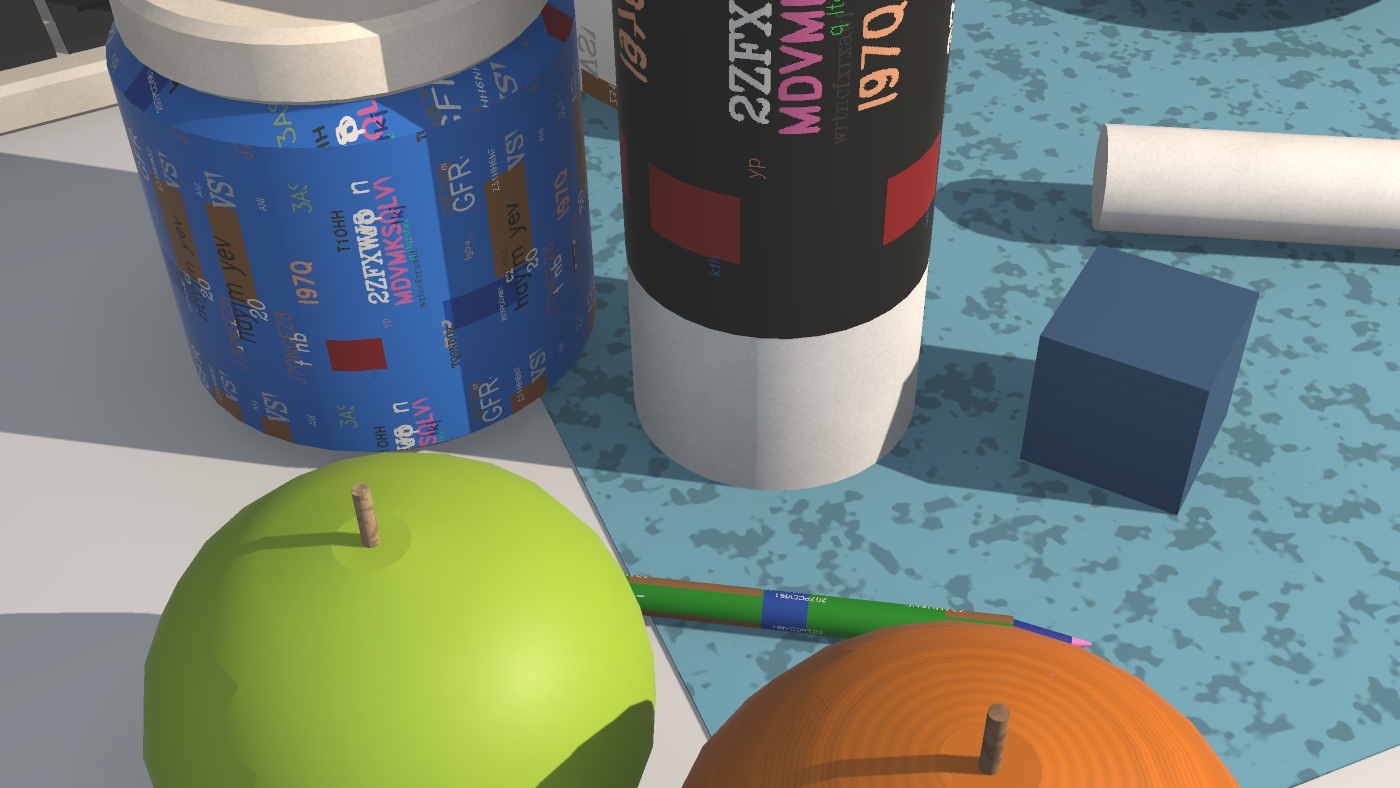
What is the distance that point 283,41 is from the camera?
27.5cm

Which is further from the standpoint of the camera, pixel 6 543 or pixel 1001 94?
pixel 1001 94

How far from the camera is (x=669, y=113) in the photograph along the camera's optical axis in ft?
0.922

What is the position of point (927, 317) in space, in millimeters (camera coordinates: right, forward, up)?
(51, 371, 17)

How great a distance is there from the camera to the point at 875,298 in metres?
0.305

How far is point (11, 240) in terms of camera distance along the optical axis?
1.309ft

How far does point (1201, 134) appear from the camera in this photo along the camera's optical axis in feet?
1.243

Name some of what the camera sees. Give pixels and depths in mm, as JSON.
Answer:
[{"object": "block", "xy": [1136, 376], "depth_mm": 309}]

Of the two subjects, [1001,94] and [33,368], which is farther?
[1001,94]

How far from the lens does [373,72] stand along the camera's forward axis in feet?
0.921

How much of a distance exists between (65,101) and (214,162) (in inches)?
6.63

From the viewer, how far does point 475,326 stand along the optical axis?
320 mm

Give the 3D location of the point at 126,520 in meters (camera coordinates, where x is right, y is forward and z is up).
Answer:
(-0.114, 0.329, -0.025)

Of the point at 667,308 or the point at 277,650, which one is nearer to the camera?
the point at 277,650

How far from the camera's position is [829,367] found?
311mm

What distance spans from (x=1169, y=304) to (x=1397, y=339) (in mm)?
75

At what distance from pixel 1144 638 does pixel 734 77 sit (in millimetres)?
127

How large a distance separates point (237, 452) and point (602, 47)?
0.149 metres
